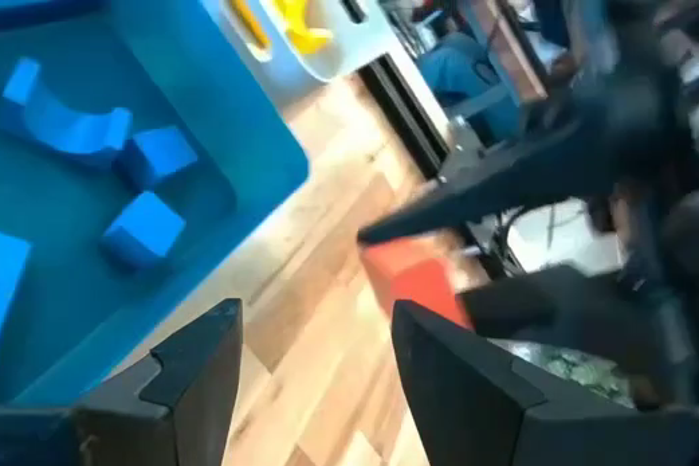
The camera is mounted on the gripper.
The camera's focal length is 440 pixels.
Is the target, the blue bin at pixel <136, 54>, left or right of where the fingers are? left
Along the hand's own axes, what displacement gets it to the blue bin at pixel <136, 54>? 12.0 cm left / 7.9 cm up / 24.4 cm forward
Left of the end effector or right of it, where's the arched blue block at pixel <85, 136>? left
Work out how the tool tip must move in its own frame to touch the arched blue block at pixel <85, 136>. 12.6 cm left / 3.0 cm up / 15.7 cm forward
